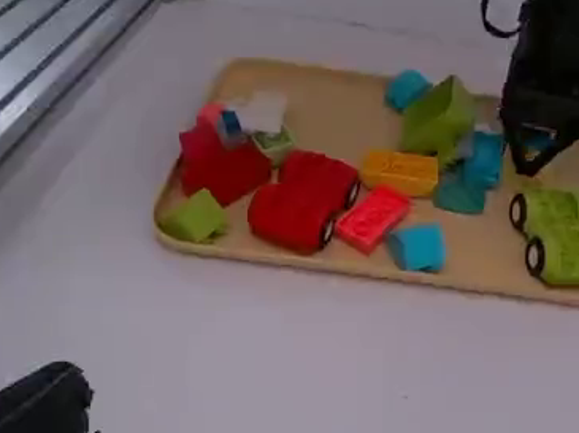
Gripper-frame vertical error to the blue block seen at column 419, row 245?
down 176 millimeters
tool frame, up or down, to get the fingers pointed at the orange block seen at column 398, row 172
down
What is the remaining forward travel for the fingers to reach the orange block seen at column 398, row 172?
388 millimeters
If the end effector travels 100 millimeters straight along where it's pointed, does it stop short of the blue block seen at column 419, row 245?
yes
